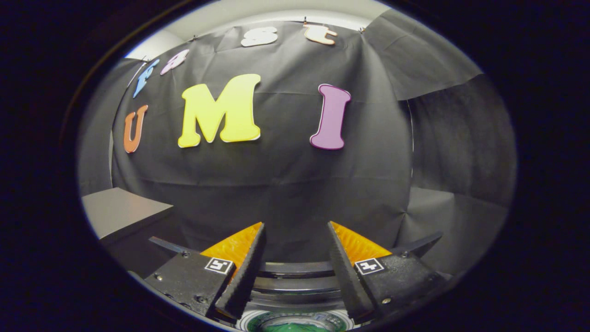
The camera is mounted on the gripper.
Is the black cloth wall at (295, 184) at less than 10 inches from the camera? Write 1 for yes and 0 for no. 0
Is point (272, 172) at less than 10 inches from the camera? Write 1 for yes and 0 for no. 0
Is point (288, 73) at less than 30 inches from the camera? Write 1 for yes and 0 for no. 1
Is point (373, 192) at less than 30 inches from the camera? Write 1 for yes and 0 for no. 1
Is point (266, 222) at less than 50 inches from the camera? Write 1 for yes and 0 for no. 1
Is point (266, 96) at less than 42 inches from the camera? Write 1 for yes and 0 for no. 1
